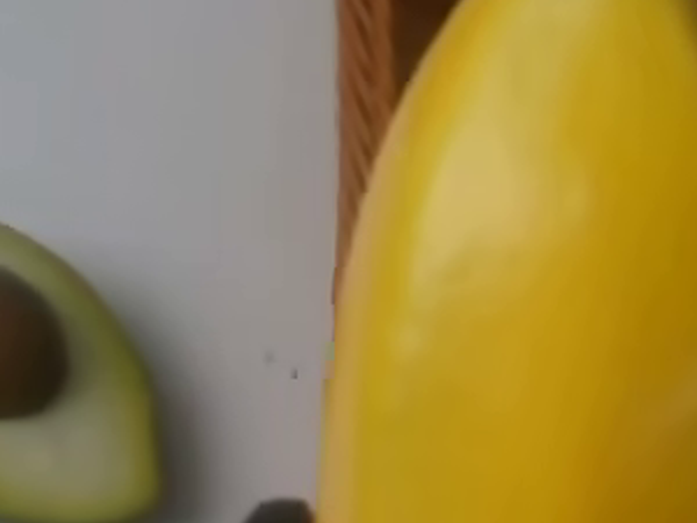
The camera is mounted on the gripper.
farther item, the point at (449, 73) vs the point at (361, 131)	The point at (361, 131)
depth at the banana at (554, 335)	80 mm
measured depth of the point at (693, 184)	83 mm
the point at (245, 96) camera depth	423 mm
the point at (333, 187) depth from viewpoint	413 mm
